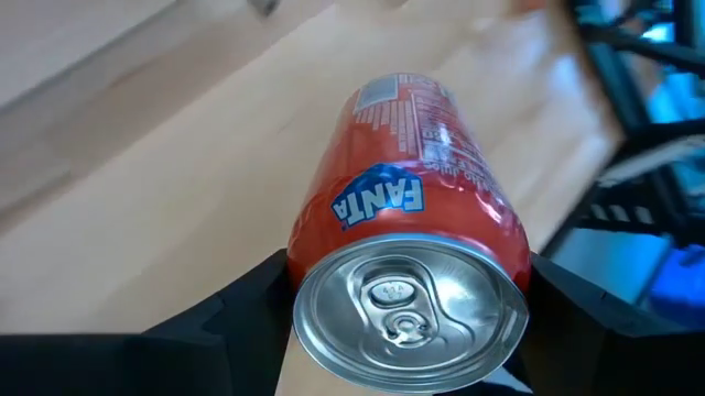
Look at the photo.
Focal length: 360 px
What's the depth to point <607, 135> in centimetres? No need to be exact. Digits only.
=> 64
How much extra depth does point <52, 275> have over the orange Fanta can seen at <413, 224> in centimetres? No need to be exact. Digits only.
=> 24
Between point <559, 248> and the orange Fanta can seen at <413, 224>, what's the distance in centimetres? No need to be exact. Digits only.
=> 61
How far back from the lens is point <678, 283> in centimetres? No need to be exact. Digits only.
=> 209
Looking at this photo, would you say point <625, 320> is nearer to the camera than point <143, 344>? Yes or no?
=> No.
